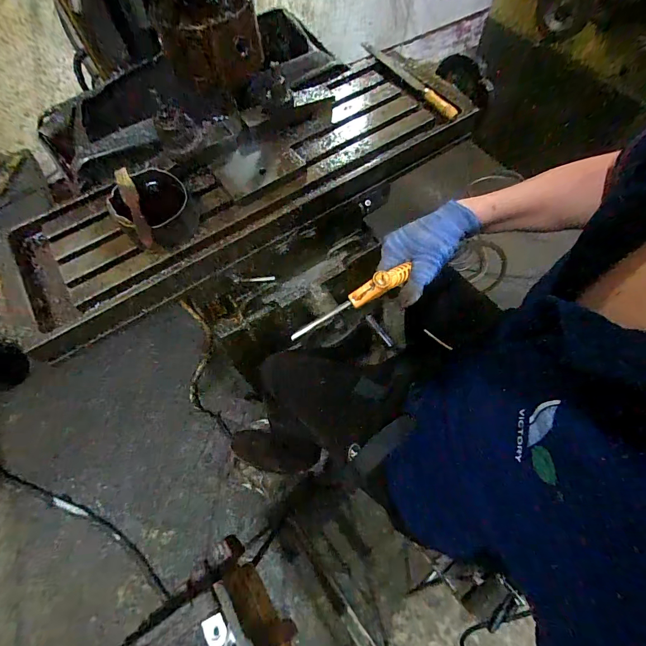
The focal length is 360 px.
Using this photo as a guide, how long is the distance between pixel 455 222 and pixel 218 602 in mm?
476

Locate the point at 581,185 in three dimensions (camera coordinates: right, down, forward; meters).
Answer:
(0.287, -0.153, 0.398)

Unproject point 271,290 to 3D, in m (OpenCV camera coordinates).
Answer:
(-0.099, -0.063, 0.689)

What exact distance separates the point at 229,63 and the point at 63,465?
4.424 ft

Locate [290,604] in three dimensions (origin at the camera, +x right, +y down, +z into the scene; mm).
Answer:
(-94, 809, 1031)

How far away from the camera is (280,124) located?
2.023ft

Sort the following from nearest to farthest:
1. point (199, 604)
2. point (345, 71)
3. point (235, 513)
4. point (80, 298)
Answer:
point (199, 604) < point (80, 298) < point (345, 71) < point (235, 513)

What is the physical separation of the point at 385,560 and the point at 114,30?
4.786ft

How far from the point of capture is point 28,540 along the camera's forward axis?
1.154 metres

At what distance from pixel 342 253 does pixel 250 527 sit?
934 millimetres

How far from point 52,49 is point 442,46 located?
2.050 meters

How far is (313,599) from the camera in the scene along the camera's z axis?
1.044 meters

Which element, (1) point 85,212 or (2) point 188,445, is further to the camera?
(2) point 188,445

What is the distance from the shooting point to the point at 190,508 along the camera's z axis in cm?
115.4

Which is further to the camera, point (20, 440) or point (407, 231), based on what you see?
point (20, 440)

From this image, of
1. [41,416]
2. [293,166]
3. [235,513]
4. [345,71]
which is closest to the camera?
[293,166]

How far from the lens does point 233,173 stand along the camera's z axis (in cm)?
56.5

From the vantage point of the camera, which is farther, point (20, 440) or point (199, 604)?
point (20, 440)

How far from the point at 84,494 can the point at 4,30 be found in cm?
151.9

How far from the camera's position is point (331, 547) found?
1.108 metres

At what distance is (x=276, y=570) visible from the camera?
3.502ft

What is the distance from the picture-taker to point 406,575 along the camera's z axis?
3.526 ft

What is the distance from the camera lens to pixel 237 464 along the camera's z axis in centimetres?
99.8
